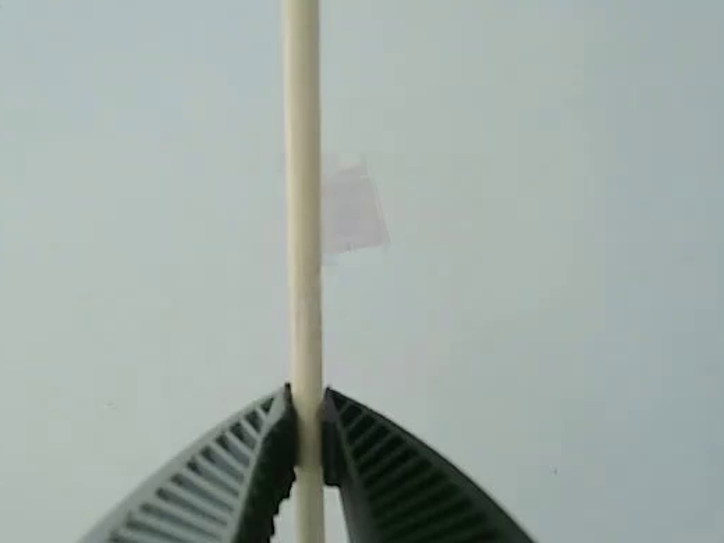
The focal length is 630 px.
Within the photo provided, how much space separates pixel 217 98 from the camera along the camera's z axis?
1.271 ft

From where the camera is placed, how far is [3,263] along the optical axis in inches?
14.85

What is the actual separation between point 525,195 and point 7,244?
324mm

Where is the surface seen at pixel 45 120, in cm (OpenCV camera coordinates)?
(-18.6, -8.9, 37.1)

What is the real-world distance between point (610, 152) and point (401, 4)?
0.551 feet

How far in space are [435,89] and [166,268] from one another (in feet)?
0.664

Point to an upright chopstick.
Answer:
[302,162]

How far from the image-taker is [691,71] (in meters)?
0.430

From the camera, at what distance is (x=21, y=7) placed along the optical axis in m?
0.360

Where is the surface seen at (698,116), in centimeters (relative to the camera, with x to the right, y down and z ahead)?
(22.7, -10.5, 43.5)

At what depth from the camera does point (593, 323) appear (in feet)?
1.445

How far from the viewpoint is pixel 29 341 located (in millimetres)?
387

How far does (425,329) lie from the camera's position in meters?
0.417

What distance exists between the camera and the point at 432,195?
406 millimetres

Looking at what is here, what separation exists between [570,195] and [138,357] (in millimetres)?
301
